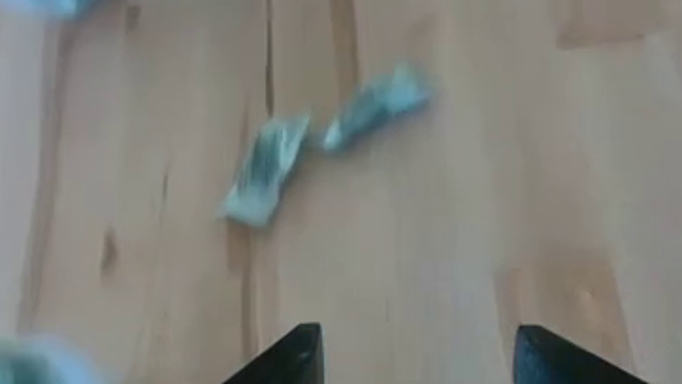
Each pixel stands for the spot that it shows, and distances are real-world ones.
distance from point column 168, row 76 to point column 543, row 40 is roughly 18.7 centimeters
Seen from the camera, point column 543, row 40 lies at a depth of 26.9 centimeters.
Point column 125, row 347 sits 26.3 centimeters from the camera.
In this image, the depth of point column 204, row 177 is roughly 29.1 centimeters.
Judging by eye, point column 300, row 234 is 26.2 centimeters from the camera.
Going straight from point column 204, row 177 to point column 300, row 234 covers 6.0 centimeters.
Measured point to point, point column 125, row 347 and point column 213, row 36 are 16.4 centimeters apart.
